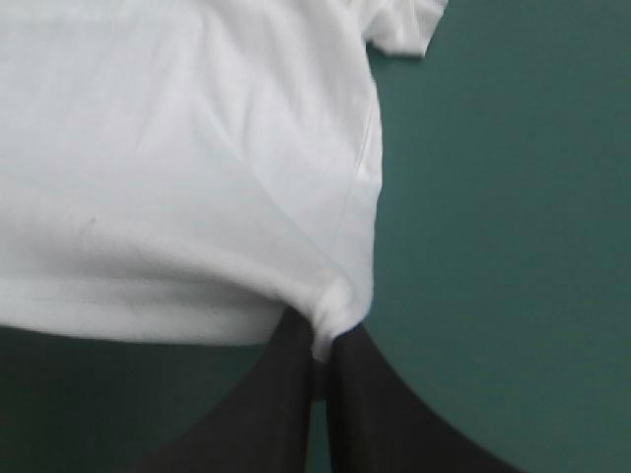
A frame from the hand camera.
Camera distance of the spot at 496,323?
[A] 15.4 cm [B] 30.8 cm
Answer: B
Which one's nearer, the spot at 437,133 or the spot at 557,452?
[A] the spot at 557,452 [B] the spot at 437,133
Answer: A
Estimate how far the spot at 437,133 lies from the spot at 567,273 in the physical scene.
[A] 35.1 cm [B] 12.7 cm [C] 21.1 cm
Answer: B
At what distance from the camera does the spot at 545,366 appear?
[A] 8.3 cm [B] 19.6 cm [C] 30.1 cm [D] 12.8 cm
Answer: C
Can you tell how far the spot at 384,334 is from the camera?
[A] 8.7 cm [B] 4.7 cm [C] 30.5 cm [D] 16.3 cm
Answer: C
Depth estimate for the spot at 603,455, please.
[A] 28.7 cm [B] 13.1 cm
Answer: A
